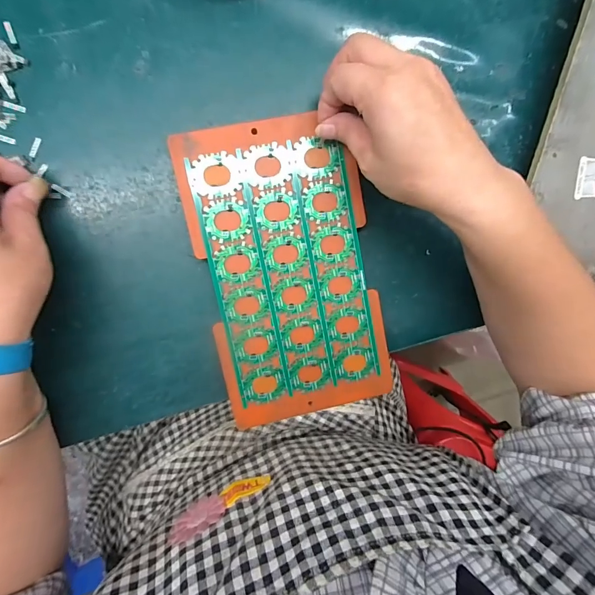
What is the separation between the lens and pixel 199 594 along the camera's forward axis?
0.627 feet

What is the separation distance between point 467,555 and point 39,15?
45.3 centimetres

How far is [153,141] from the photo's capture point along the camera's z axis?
0.905ft

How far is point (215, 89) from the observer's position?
0.912 ft

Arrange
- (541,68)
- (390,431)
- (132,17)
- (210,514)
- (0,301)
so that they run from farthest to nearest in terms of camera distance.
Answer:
(390,431), (541,68), (132,17), (210,514), (0,301)

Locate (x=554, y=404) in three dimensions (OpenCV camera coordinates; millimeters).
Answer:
(198, 83, 270)

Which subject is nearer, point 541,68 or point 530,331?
point 530,331

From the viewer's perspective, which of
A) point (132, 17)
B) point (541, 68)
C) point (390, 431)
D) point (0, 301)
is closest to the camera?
point (0, 301)

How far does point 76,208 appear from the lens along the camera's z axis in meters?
0.272

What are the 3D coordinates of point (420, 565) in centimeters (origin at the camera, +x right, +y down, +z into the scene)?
(6.6, 14.4, 18.8)

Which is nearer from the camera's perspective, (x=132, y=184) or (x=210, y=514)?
(x=210, y=514)

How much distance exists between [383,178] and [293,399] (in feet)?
0.624

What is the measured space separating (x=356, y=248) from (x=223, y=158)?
0.411 feet

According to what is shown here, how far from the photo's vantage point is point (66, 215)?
273 millimetres

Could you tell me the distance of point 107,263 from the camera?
0.282 meters

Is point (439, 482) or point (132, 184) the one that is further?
point (132, 184)

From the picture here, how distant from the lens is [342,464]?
258mm

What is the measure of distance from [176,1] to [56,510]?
15.82 inches

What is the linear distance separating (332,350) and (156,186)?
195 millimetres

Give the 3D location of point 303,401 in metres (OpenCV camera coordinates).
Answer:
(0.006, 0.090, 0.304)

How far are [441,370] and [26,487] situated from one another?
1.096m

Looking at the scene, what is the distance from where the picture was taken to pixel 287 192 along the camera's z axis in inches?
10.84

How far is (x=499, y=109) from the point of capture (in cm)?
30.2
